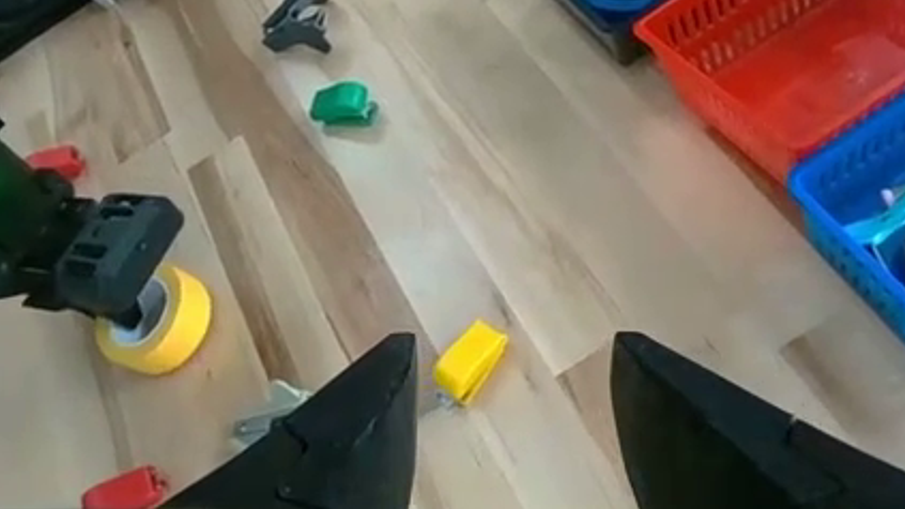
Prompt: tool tip to the red basket @ [790, 43], in tool frame
Response: 6.5 in right, then 1.0 in up, then 11.2 in forward.

Prompt: How much does the wrist need to advance for the fingertips to be even with the yellow block @ [471, 358]?
Response: 7.6 in.

Prompt: vertical offset of the yellow block @ [471, 358] from the tool axis in the gripper frame?
Response: 4.5 in down.

